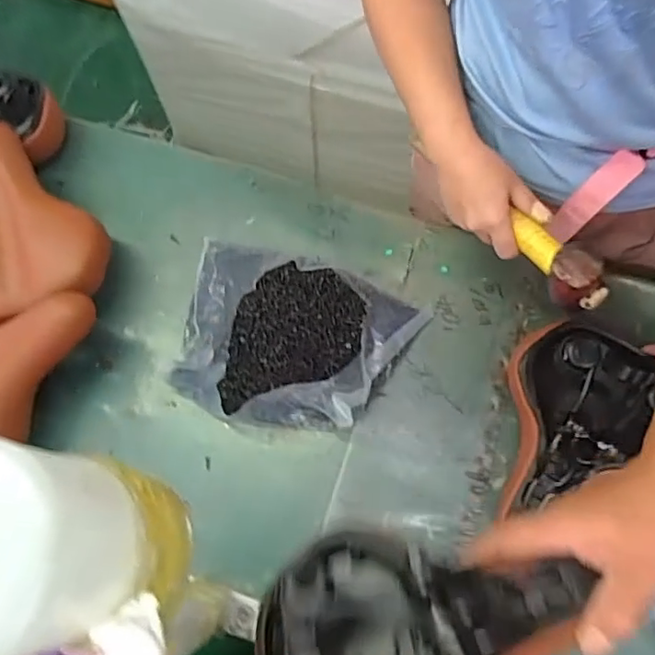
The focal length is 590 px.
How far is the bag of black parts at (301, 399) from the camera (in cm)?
68.8
